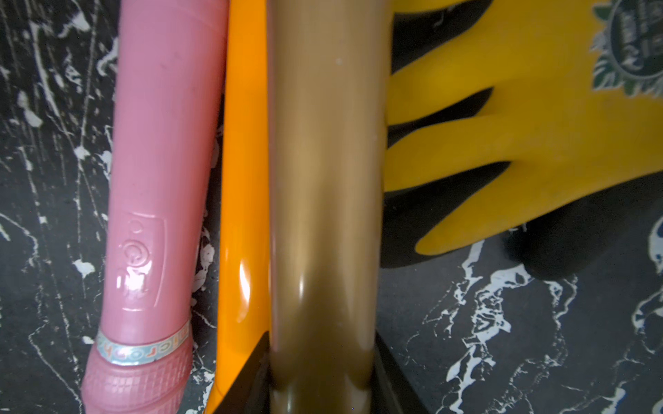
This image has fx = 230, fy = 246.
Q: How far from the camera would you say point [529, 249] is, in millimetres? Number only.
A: 118
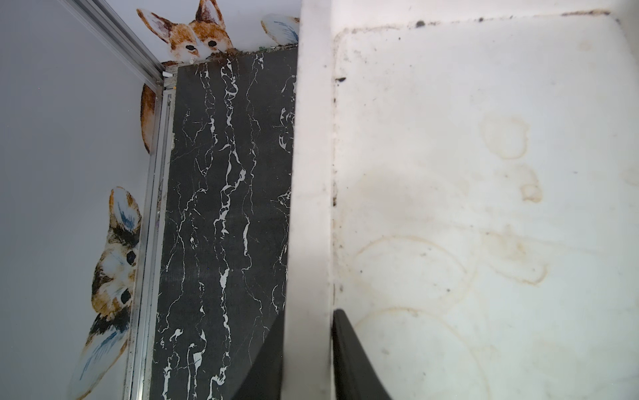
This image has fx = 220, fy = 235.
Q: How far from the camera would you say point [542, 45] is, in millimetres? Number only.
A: 116
